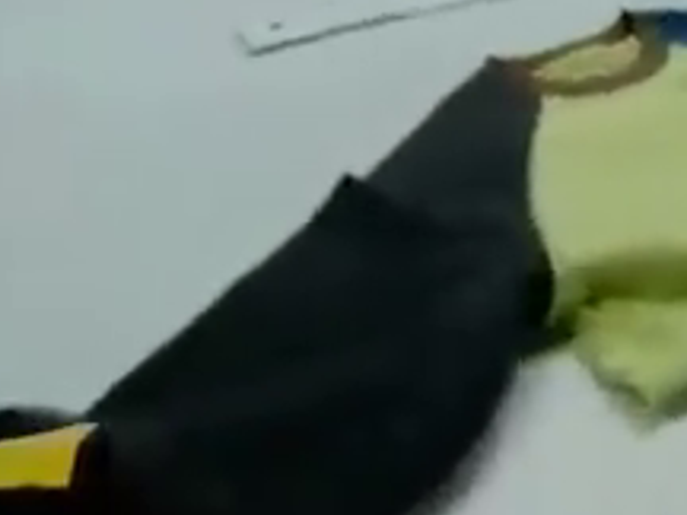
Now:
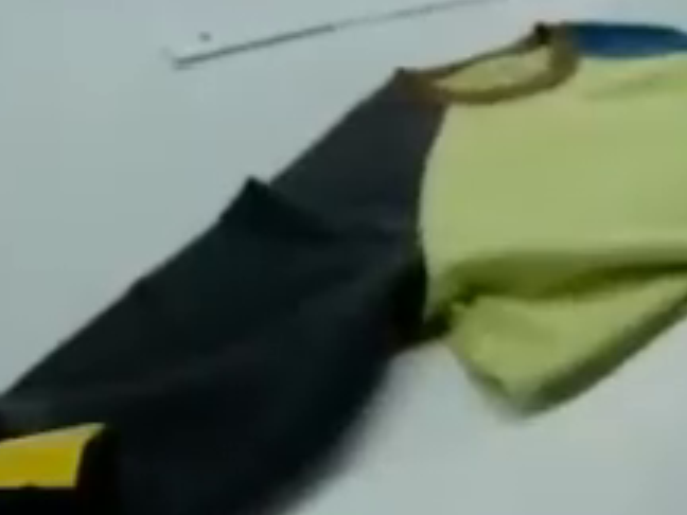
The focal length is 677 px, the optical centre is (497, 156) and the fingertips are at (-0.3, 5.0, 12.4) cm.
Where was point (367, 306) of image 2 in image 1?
[486, 310]
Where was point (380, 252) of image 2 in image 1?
[495, 252]
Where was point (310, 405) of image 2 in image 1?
[436, 416]
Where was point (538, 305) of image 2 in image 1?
[668, 306]
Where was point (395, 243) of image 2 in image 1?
[511, 241]
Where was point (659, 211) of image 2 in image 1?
out of view
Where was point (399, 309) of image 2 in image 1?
[521, 313]
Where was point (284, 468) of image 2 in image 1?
[419, 483]
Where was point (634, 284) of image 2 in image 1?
out of view
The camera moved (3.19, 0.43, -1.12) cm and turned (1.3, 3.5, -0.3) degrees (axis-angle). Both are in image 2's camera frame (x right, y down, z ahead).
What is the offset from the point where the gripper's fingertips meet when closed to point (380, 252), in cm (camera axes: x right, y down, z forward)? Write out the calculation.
Match in image 1: (495, 252)
Lens distortion: small
Corrected for the turn = (495, 252) rotated by (-1.3, -3.5, 0.3) degrees = (453, 268)
Disparity in x = 453 − 380 = 73 px
Pixels from centre = 453 − 497 = -44 px
Depth = (focal length × move right − pixels from centre × move ahead) ÷ disparity = (677 × 3.19 − (-44) × (-1.12)) ÷ 73 = (2159.63 − 49.28) ÷ 73 = 2110.35 ÷ 73 = 28.9 cm
Right of the camera = (x − centre x) × depth ÷ focal length = (380 − 497) × 28.9 ÷ 677 = -5.0 cm
Down from the camera = (y − centre y) × depth ÷ focal length = (252 − 156) × 28.9 ÷ 677 = 4.1 cm
Offset = (right, down, depth) − fingertips = (-5.0, 4.1, 28.9) − (-0.3, 5.0, 12.4) = (-4.7, -0.9, 16.5) cm
Between the fingers? no
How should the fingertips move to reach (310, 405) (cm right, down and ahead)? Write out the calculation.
Match in image 1: (436, 416)
Lens distortion: too large to triangulate
Depth by eye ≈ 21.5 cm
Right of the camera ≈ -6.4 cm
Down from the camera ≈ 8.6 cm
Offset = (right, down, depth) − fingertips = (-6.4, 8.6, 21.5) − (-0.3, 5.0, 12.4) = (-6.1, 3.6, 9.1) cm
Between the fingers? no
